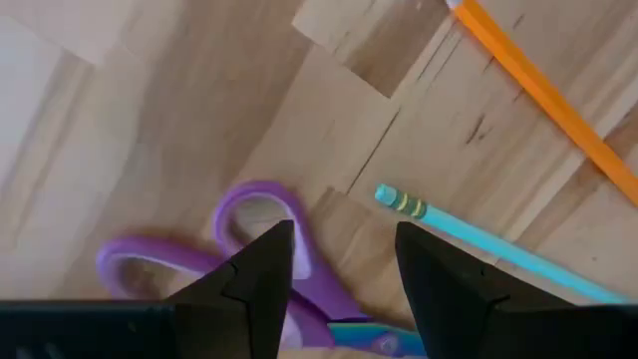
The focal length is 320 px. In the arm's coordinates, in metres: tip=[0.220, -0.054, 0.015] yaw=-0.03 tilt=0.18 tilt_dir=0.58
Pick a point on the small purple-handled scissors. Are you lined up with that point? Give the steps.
Small purple-handled scissors: at (326, 323)
Where the gripper would land: (339, 217)
Error right in the picture ≈ -0.006 m
Error up in the picture ≈ -0.045 m
Picture right, in the arm's axes = (cos(yaw), sin(yaw)) = (cos(-0.03), sin(-0.03)) = (1.000, -0.030)
Picture up, in the arm's axes = (-sin(yaw), cos(yaw)) = (0.030, 1.000)
Move = error right · picture right + error up · picture up = -0.006 · (1.000, -0.030) + (-0.045) · (0.030, 1.000) = (-0.007, -0.045) m
Target = tip + move = (0.220, -0.054) + (-0.007, -0.045) = (0.213, -0.099) m
Distance to move = √((-0.007)² + (-0.045)²) = 0.046 m
Lined up (within 0.02 m)? 0.046 ≥ 0.02, so no
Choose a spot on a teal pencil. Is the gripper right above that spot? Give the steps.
Teal pencil: at (393, 198)
Where the gripper would land: (339, 217)
Error right in the picture ≈ 0.022 m
Error up in the picture ≈ 0.008 m
Picture right, in the arm's axes = (cos(yaw), sin(yaw)) = (cos(-0.03), sin(-0.03)) = (1.000, -0.030)
Picture up, in the arm's axes = (-sin(yaw), cos(yaw)) = (0.030, 1.000)
Move = error right · picture right + error up · picture up = 0.022 · (1.000, -0.030) + 0.008 · (0.030, 1.000) = (0.022, 0.007) m
Target = tip + move = (0.220, -0.054) + (0.022, 0.007) = (0.242, -0.047) m
Distance to move = √(0.022² + 0.007²) = 0.023 m
Lined up (within 0.02 m)? 0.023 ≥ 0.02, so no
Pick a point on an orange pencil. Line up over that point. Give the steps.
Orange pencil: at (473, 15)
Where the gripper would land: (339, 217)
Error right in the picture ≈ 0.047 m
Error up in the picture ≈ 0.075 m
Picture right, in the arm's axes = (cos(yaw), sin(yaw)) = (cos(-0.03), sin(-0.03)) = (1.000, -0.030)
Picture up, in the arm's axes = (-sin(yaw), cos(yaw)) = (0.030, 1.000)
Move = error right · picture right + error up · picture up = 0.047 · (1.000, -0.030) + 0.075 · (0.030, 1.000) = (0.049, 0.074) m
Target = tip + move = (0.220, -0.054) + (0.049, 0.074) = (0.269, 0.020) m
Distance to move = √(0.049² + 0.074²) = 0.089 m
Lined up before the move (within 0.02 m)? 0.089 ≥ 0.02, so no
